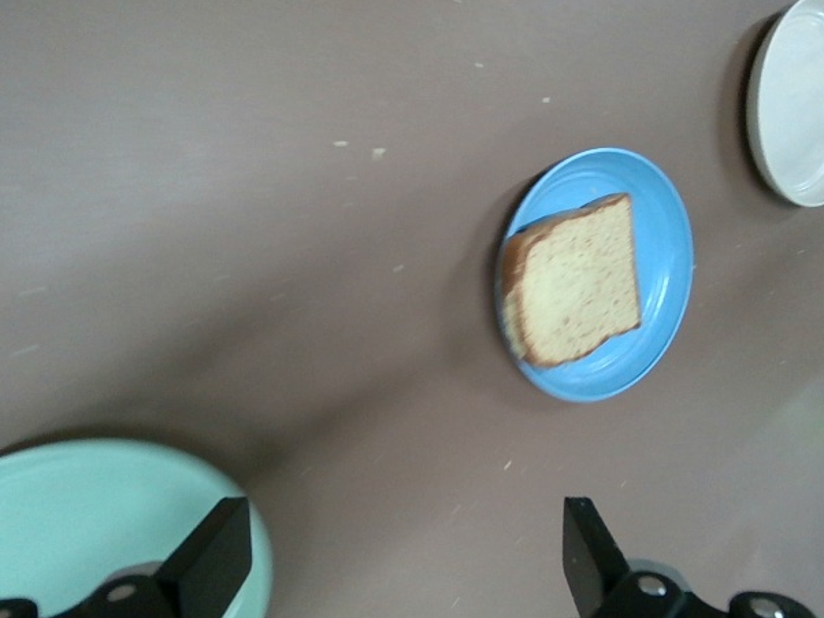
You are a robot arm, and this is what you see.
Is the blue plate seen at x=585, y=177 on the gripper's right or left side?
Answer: right
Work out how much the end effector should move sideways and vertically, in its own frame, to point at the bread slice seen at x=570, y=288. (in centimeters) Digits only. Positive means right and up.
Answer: [10.4, 5.6]
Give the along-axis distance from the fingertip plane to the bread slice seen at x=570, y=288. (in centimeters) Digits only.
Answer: 23.4
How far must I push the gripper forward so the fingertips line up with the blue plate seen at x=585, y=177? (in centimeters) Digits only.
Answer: 26.3
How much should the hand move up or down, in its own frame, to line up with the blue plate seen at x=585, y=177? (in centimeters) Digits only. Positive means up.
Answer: 14.1
